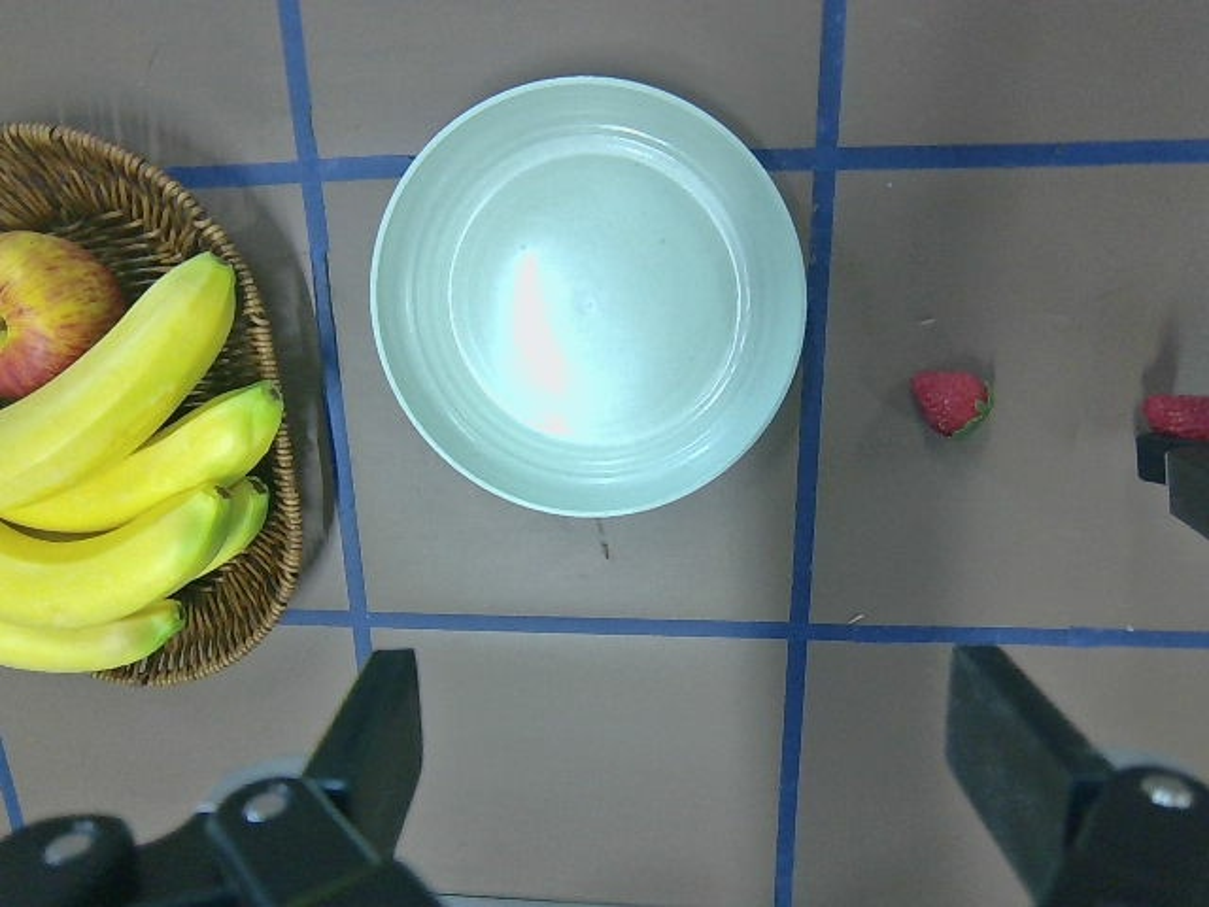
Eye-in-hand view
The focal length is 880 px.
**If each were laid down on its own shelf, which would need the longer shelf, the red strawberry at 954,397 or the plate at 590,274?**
the plate

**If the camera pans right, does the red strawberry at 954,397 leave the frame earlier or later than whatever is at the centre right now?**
later

